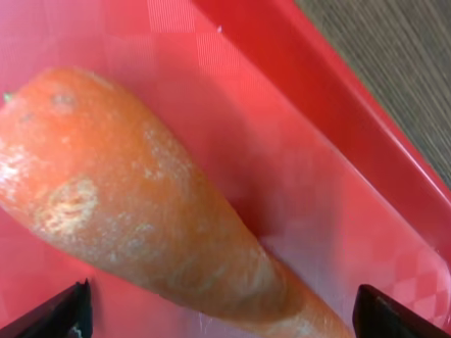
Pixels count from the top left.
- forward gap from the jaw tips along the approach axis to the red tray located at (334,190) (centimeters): 3.8
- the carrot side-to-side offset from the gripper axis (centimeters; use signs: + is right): -2.4
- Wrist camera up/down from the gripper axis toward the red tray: up
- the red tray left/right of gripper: right
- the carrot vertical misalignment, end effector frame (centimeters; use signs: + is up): 4.8
